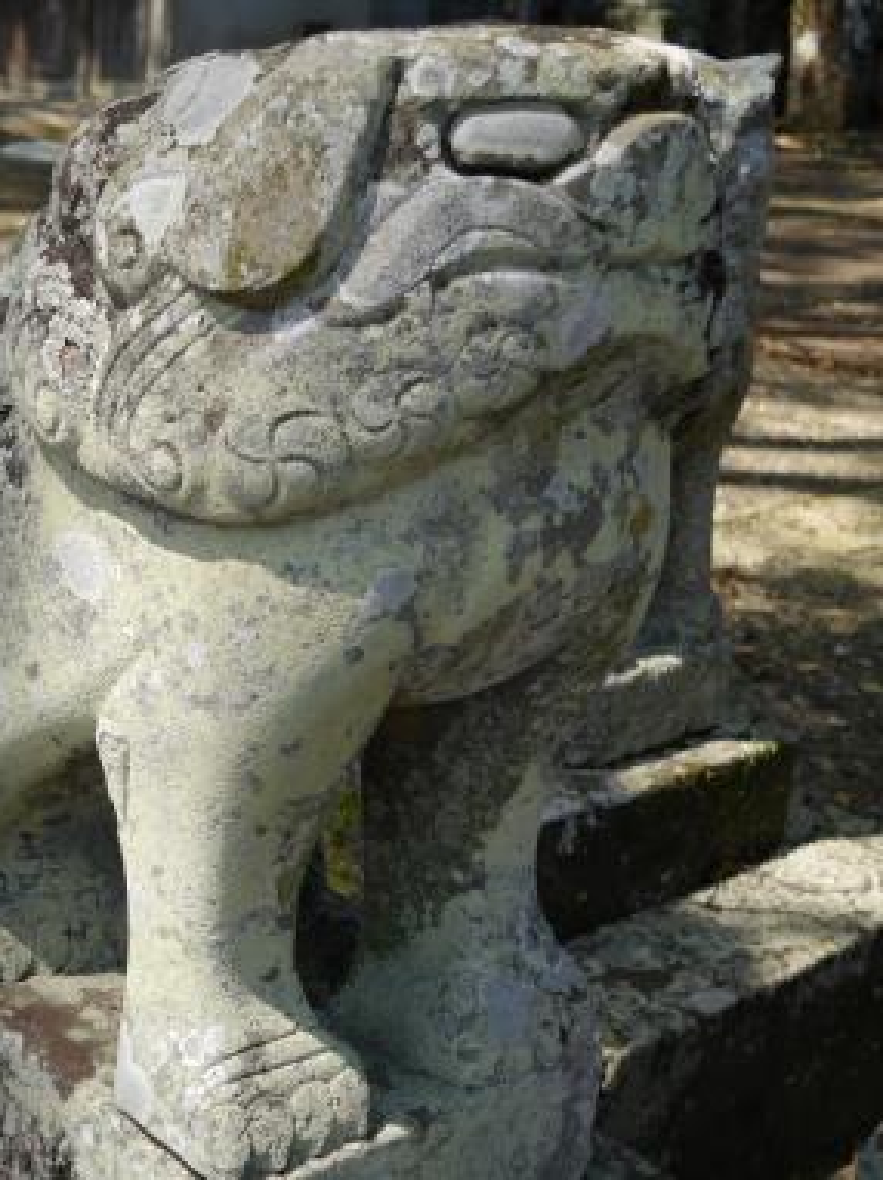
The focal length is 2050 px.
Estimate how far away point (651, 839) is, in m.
2.106
